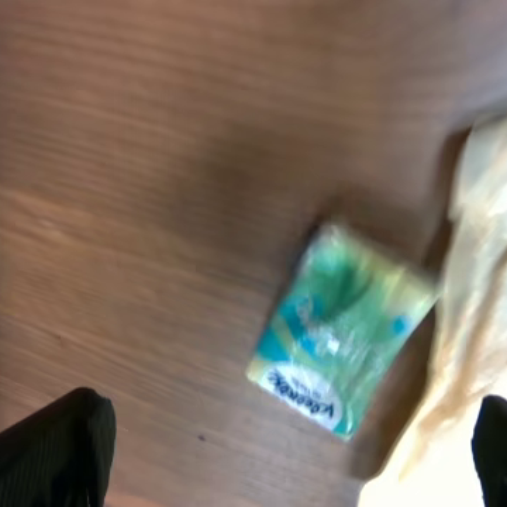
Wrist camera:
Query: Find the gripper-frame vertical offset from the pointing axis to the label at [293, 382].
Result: down 5.2 cm
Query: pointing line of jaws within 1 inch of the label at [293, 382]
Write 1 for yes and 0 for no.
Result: 0
